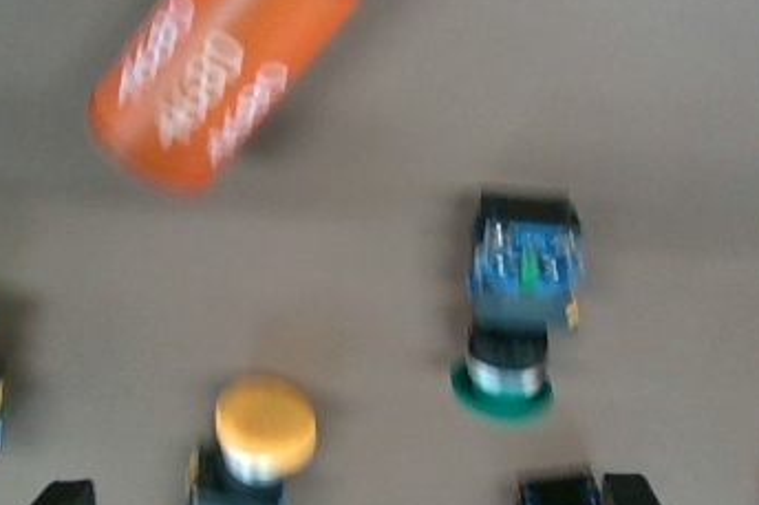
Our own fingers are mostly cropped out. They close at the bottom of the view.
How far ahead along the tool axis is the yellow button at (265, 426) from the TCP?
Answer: 6.0 inches.
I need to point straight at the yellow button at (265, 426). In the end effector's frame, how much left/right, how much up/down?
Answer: 1.7 inches left, then 1.9 inches down.
